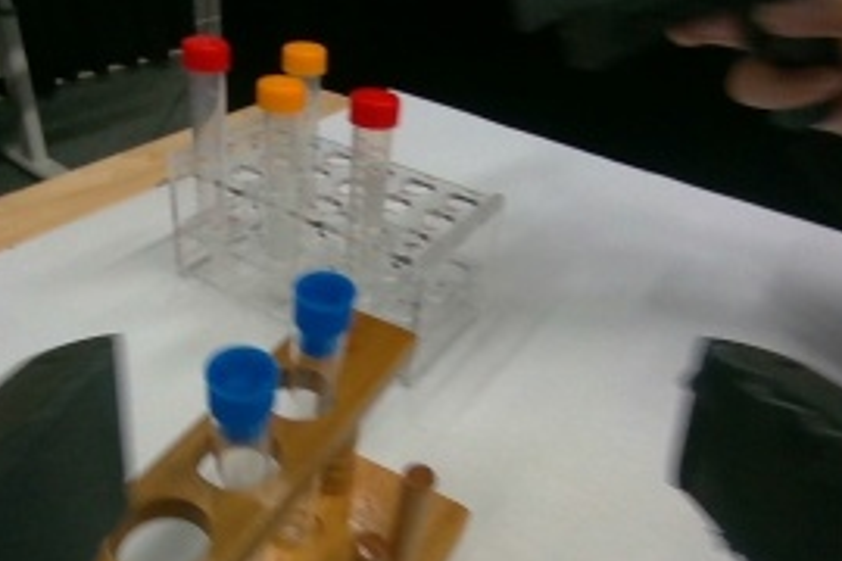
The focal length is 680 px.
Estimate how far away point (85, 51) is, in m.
2.214
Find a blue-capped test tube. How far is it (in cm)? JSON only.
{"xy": [241, 369], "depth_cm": 15.2}
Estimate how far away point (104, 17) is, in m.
2.203
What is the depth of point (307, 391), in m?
0.189
